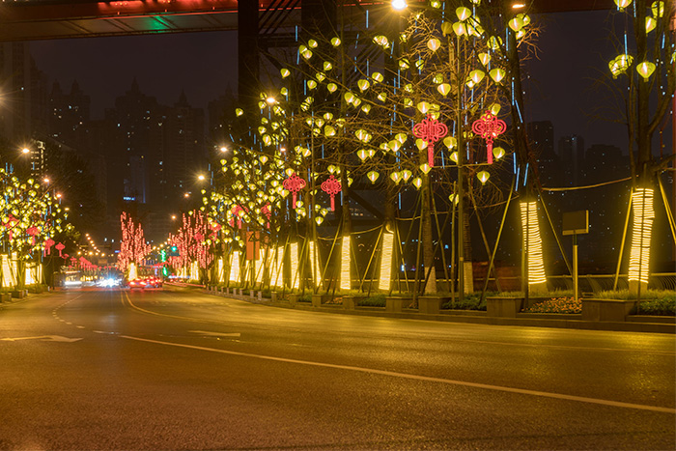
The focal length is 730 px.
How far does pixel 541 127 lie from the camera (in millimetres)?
33719

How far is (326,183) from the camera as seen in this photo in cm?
2906

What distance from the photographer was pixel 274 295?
38.0 meters

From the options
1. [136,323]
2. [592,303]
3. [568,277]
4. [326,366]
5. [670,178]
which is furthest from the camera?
[670,178]

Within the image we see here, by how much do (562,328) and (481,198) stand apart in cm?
1017

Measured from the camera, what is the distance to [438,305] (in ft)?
73.5

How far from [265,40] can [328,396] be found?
4424cm

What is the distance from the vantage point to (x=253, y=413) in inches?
264

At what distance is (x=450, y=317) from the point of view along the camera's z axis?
21375mm

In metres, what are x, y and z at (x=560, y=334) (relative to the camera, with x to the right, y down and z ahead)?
(4.52, 2.22, 14.93)

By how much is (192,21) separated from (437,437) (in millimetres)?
53906

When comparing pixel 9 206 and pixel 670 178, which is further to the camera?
pixel 9 206

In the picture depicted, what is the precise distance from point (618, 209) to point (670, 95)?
34.1 metres

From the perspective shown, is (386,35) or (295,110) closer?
(386,35)

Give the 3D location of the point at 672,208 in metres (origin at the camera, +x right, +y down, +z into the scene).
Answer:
(13.36, -0.69, 29.34)

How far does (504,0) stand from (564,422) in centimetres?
1757

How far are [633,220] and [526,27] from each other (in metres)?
7.47

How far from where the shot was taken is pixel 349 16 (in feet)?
109

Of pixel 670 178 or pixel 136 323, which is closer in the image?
pixel 136 323

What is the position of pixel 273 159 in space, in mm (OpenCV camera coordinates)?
(-3403, -3480, 38938)

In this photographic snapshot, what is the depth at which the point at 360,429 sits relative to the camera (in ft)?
19.7

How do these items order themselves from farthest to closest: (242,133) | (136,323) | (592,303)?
1. (242,133)
2. (136,323)
3. (592,303)

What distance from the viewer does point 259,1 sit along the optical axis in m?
53.1
